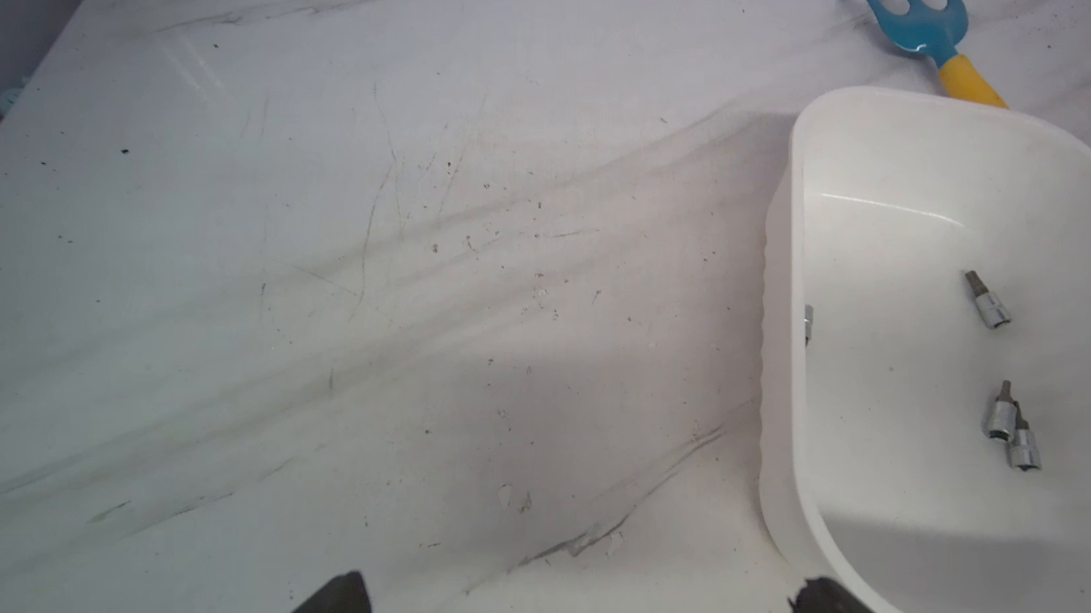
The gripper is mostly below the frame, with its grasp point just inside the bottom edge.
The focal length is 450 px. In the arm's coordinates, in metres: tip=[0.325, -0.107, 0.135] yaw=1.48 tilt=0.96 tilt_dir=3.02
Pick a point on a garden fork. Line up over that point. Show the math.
Garden fork: at (927, 31)
Going straight down, the gripper lands at: (578, 602)
Offset right in the image ~ 0.258 m
Offset up in the image ~ 0.351 m
Image right, in the arm's axes = (cos(yaw), sin(yaw)) = (cos(1.48), sin(1.48)) = (0.091, 0.996)
Image up, in the arm's axes = (-sin(yaw), cos(yaw)) = (-0.996, 0.091)
Move = offset right * image right + offset up * image up = 0.258 * (0.091, 0.996) + 0.351 * (-0.996, 0.091) = (-0.326, 0.289) m
Goal = tip + move = (0.325, -0.107) + (-0.326, 0.289) = (-0.001, 0.182) m
Length of the move = sqrt((-0.326)**2 + 0.289**2) = 0.436 m
Lined up before the move (within 0.02 m)? 0.436 >= 0.02, so no
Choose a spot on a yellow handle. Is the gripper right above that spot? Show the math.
Yellow handle: at (966, 86)
Going straight down, the gripper lands at: (578, 602)
Offset right in the image ~ 0.270 m
Offset up in the image ~ 0.297 m
Image right, in the arm's axes = (cos(yaw), sin(yaw)) = (cos(1.48), sin(1.48)) = (0.091, 0.996)
Image up, in the arm's axes = (-sin(yaw), cos(yaw)) = (-0.996, 0.091)
Move = offset right * image right + offset up * image up = 0.270 * (0.091, 0.996) + 0.297 * (-0.996, 0.091) = (-0.271, 0.296) m
Goal = tip + move = (0.325, -0.107) + (-0.271, 0.296) = (0.054, 0.189) m
Length of the move = sqrt((-0.271)**2 + 0.296**2) = 0.401 m
Lined up (within 0.02 m)? 0.401 >= 0.02, so no
